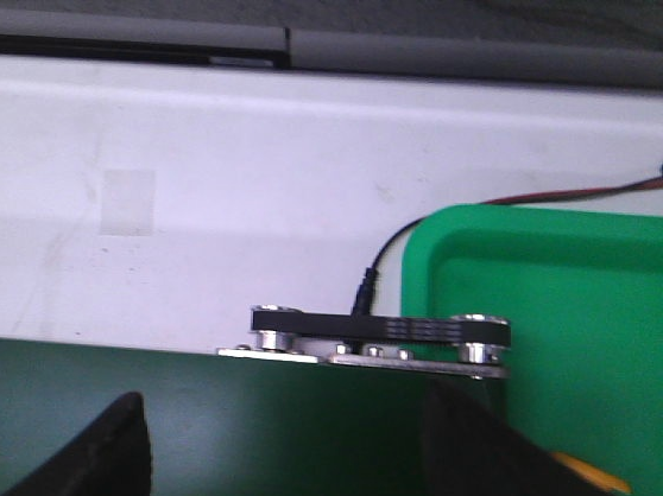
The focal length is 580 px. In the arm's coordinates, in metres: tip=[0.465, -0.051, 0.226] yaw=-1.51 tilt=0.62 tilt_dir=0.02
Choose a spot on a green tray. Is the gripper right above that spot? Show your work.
Green tray: pixel (574, 278)
Spot straight below the gripper: (282, 429)
Error right in the picture ≈ 0.161 m
Error up in the picture ≈ 0.077 m
Picture right, in the arm's axes = (cos(yaw), sin(yaw)) = (cos(-1.51), sin(-1.51)) = (0.061, -0.998)
Picture up, in the arm's axes = (-sin(yaw), cos(yaw)) = (0.998, 0.061)
Move = error right × picture right + error up × picture up = 0.161 × (0.061, -0.998) + 0.077 × (0.998, 0.061) = (0.087, -0.156) m
New position = tip + move = (0.465, -0.051) + (0.087, -0.156) = (0.552, -0.207) m
Distance to move = √(0.087² + (-0.156)²) = 0.179 m
Lined up (within 0.02 m)? 0.179 ≥ 0.02, so no
